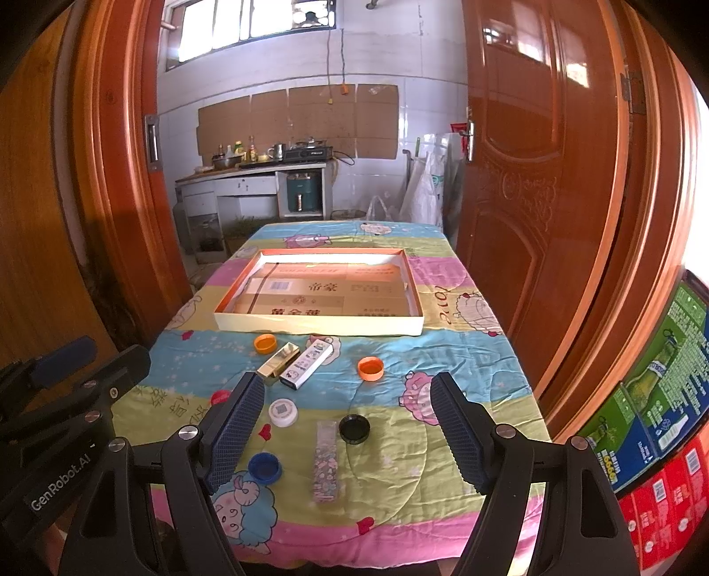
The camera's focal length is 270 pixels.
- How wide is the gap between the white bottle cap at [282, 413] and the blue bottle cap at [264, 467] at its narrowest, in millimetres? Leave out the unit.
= 37
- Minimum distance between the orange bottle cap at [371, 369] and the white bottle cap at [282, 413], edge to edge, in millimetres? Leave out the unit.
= 83
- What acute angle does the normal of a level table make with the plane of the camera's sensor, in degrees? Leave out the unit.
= 31
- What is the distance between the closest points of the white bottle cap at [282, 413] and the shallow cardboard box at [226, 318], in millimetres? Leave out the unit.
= 117
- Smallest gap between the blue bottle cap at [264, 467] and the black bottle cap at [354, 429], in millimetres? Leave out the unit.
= 65
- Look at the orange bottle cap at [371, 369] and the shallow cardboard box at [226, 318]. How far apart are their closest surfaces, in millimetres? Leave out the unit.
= 46
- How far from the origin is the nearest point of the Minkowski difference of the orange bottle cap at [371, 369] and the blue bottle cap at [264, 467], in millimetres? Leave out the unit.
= 133
